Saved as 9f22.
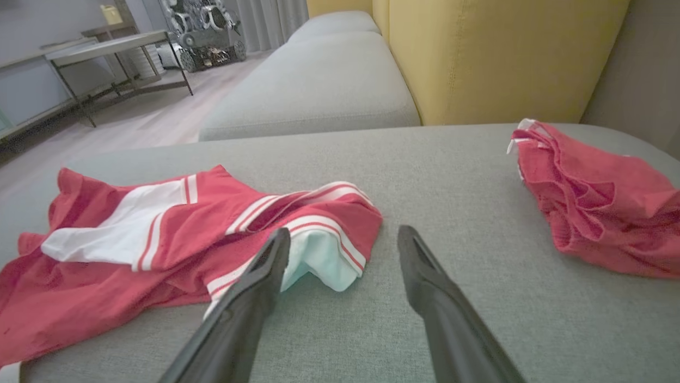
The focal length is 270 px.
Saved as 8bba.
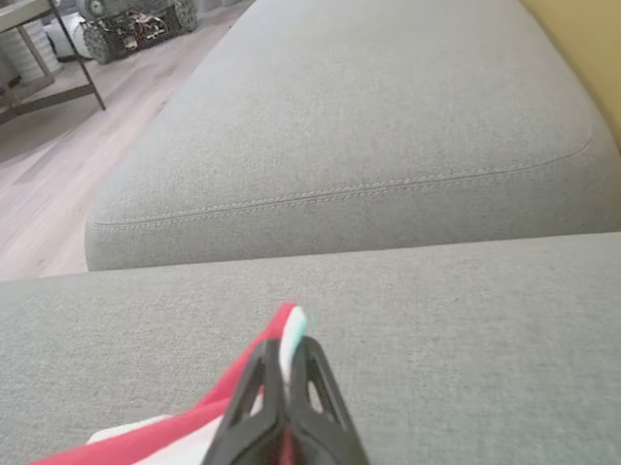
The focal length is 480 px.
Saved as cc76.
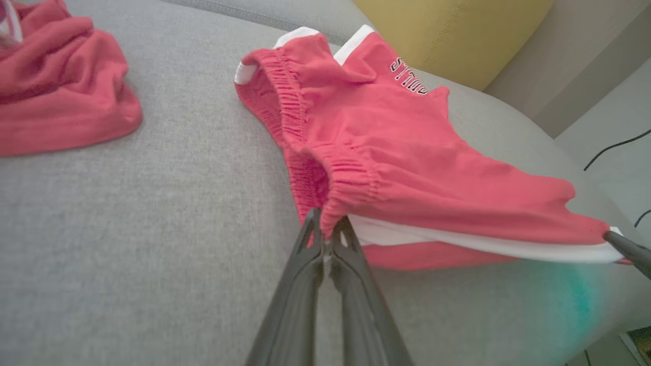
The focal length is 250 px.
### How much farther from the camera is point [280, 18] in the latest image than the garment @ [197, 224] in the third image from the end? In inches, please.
11.3 inches.

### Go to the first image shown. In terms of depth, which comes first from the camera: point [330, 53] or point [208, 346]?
Point [208, 346].

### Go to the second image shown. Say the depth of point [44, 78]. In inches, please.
115.7 inches.

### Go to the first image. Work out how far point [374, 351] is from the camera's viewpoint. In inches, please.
7.0 inches.

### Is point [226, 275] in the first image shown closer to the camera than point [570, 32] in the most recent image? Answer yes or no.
Yes.

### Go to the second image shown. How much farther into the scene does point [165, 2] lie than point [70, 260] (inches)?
75.7 inches.

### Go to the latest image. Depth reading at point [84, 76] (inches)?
5.6 inches.

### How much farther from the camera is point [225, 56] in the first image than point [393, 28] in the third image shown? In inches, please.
92.2 inches.

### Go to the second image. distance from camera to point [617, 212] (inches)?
17.2 inches.

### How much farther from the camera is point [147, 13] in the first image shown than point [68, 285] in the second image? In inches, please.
115.3 inches.

